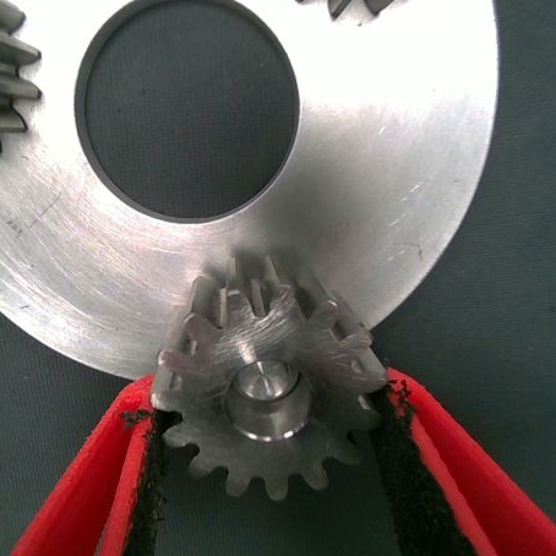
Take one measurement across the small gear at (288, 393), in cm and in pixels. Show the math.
Real span ≈ 3.7 cm
Edge pixels: (169, 334), (360, 429)
Span in the image = sqrt((360 - 169)^2 + (429 - 334)^2) = 213 px
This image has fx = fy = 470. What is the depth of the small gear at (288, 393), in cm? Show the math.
Distance = focal length * real span / span in the image = 470 * 3.7 / 213 = 8.2 cm
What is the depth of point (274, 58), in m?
0.11
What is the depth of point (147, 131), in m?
0.11
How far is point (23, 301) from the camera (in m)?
0.12
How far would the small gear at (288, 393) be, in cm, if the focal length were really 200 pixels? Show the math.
Distance = focal length * real span / span in the image = 200 * 3.7 / 213 = 3.5 cm
